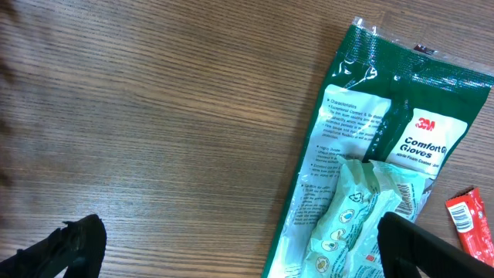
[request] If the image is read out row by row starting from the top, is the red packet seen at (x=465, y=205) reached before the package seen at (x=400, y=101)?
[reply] no
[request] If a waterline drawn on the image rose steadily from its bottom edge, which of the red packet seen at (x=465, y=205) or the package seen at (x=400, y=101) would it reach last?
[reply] the package
